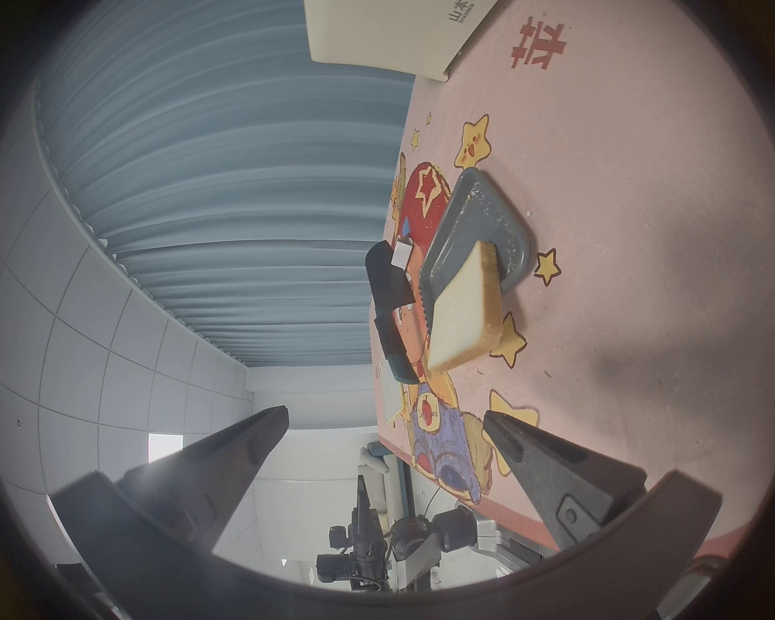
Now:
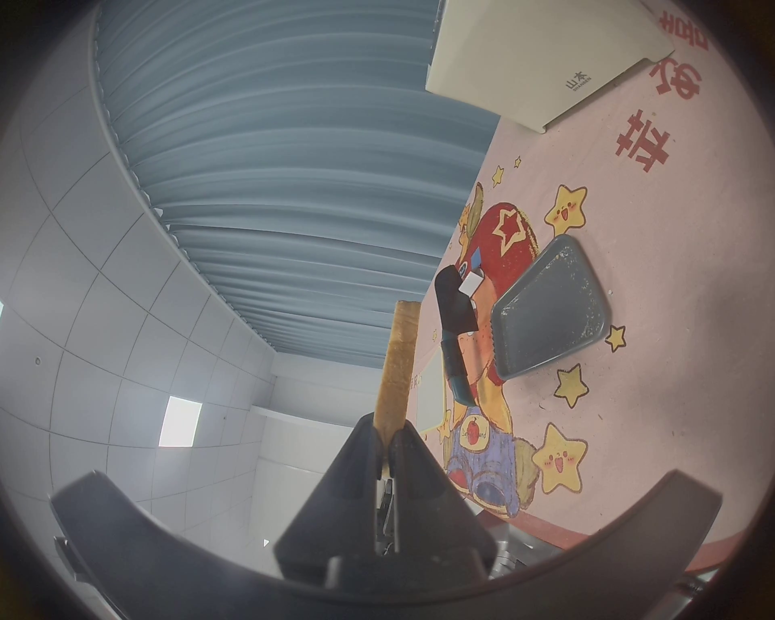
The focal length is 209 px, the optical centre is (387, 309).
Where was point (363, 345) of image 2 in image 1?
[333, 344]
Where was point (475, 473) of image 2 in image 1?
[436, 456]
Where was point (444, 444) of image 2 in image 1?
[408, 428]
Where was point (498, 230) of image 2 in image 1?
[419, 193]
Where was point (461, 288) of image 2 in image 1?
[394, 262]
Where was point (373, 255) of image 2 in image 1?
[323, 250]
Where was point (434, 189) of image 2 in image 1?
[373, 173]
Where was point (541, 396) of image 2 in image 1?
[477, 359]
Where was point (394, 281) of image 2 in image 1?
[350, 273]
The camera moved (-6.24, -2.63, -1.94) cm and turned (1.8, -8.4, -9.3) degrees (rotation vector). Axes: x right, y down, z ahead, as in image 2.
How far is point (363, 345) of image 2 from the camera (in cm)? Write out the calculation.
Same point in image 1: (333, 344)
Lens distortion: small
Corrected for the turn = (333, 344) rotated by (-1.8, 8.4, 9.3) degrees = (359, 343)
Disparity in x = 359 - 363 = -4 px, too small to triangulate
Depth by eye ~ 290.8 cm
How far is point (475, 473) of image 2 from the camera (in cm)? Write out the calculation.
Same point in image 1: (436, 456)
Lens distortion: too large to triangulate
Depth by eye ~ 24.1 cm
